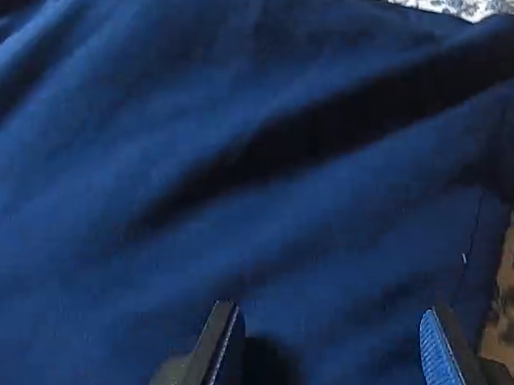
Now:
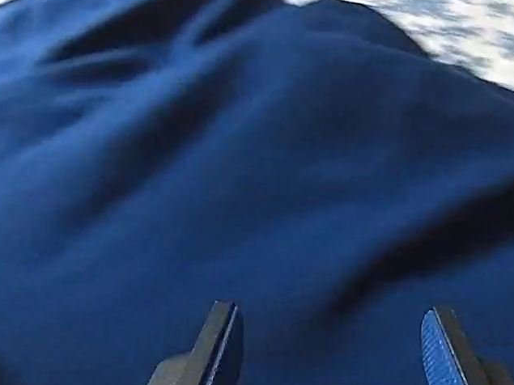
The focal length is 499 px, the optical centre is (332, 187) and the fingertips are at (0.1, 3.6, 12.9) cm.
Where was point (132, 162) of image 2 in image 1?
out of view
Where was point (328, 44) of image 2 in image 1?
out of view
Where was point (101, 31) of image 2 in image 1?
out of view
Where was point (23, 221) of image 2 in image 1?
out of view
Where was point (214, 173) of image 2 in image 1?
[55, 121]
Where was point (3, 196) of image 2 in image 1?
out of view
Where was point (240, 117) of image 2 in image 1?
[85, 61]
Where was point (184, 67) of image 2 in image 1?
[37, 24]
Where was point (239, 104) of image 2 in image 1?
[84, 49]
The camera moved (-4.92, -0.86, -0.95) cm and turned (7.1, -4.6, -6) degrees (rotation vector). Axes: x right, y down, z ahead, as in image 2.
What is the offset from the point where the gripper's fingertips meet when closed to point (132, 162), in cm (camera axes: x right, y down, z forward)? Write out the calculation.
Match in image 1: out of view, so can't triangulate
Depth ≈ 19.7 cm
Right of the camera ≈ -8.4 cm
Down from the camera ≈ -1.1 cm
From the fingertips = (right, down, depth) - fingertips = (-8.4, -1.1, 19.7) - (0.1, 3.6, 12.9) = (-8.5, -4.7, 6.8) cm
Between the fingers? no
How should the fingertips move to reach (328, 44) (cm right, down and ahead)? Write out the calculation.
Match in image 1: out of view, so can't triangulate
Depth ≈ 26.2 cm
Right of the camera ≈ -0.2 cm
Down from the camera ≈ -7.7 cm
From the fingertips = (right, down, depth) - fingertips = (-0.2, -7.7, 26.2) - (0.1, 3.6, 12.9) = (-0.3, -11.3, 13.3) cm
Between the fingers? no
